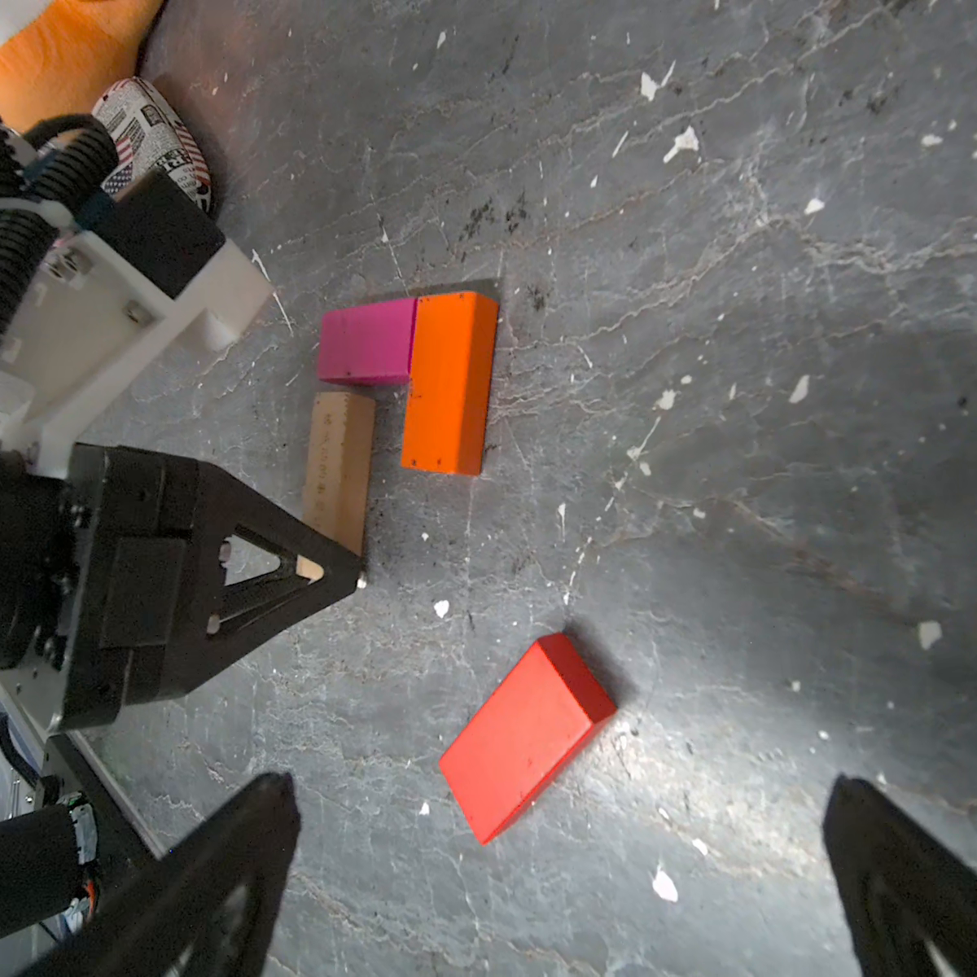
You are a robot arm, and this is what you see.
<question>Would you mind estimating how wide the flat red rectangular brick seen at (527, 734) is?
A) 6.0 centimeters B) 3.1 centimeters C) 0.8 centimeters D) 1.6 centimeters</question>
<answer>B</answer>
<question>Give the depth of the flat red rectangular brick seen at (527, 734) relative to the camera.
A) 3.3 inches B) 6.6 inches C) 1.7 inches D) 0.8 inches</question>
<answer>B</answer>
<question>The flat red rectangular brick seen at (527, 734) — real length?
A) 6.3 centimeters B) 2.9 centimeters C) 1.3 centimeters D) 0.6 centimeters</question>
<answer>A</answer>
